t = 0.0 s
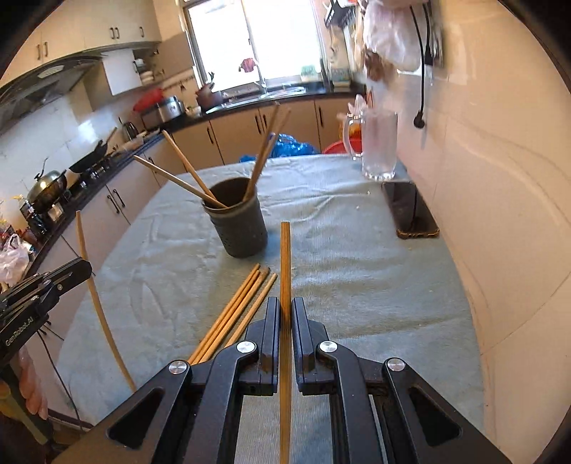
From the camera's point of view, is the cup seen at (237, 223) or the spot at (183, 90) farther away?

spot at (183, 90)

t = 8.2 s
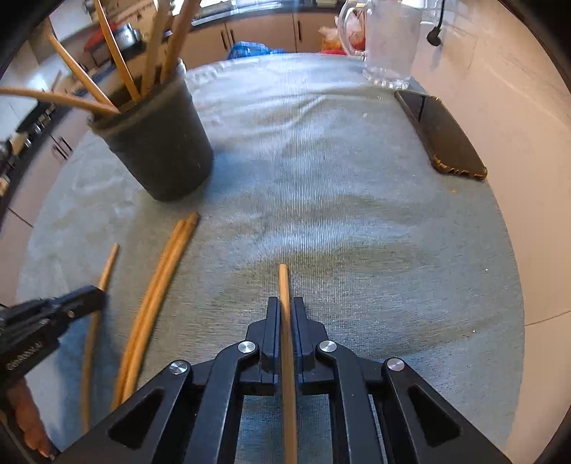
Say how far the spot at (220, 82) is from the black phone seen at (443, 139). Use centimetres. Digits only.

32.6

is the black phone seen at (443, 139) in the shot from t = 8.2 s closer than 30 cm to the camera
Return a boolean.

true

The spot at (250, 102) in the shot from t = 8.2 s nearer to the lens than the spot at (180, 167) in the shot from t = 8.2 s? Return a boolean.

false

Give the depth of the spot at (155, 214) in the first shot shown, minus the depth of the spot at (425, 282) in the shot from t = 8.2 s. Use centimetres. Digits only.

37.1

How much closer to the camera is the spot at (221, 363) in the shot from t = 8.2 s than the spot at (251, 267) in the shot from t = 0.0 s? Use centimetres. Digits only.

25.6

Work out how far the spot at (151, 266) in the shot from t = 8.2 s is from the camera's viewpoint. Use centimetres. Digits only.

15.0

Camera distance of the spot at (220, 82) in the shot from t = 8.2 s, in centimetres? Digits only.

26.8

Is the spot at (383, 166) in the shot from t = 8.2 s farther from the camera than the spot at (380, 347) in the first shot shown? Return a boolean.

false

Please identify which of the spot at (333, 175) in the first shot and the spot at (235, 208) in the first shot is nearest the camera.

spot at (235, 208) in the first shot

